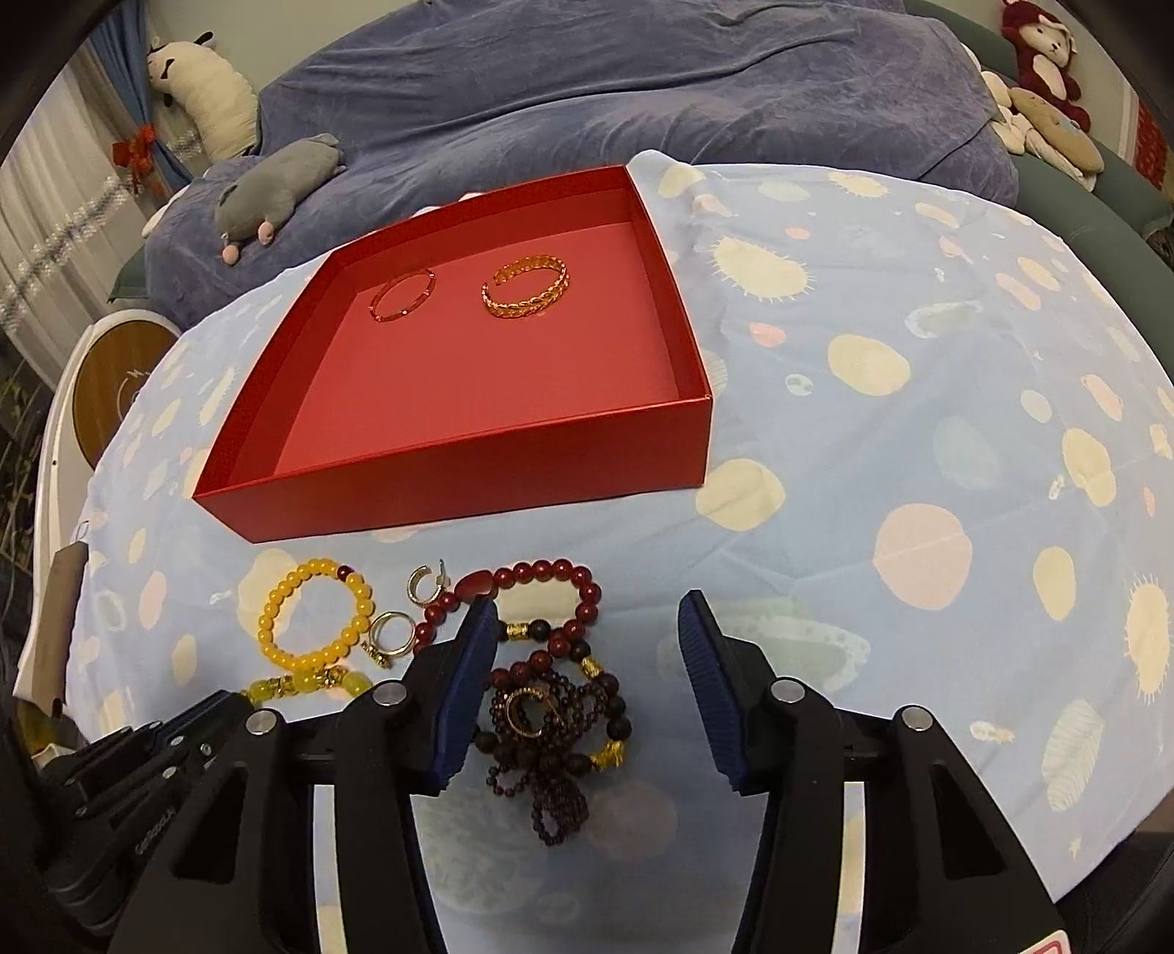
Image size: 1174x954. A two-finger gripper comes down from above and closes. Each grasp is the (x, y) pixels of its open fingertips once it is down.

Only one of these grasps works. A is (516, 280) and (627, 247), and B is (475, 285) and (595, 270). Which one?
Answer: B

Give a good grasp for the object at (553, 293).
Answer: [[469, 307], [583, 269]]

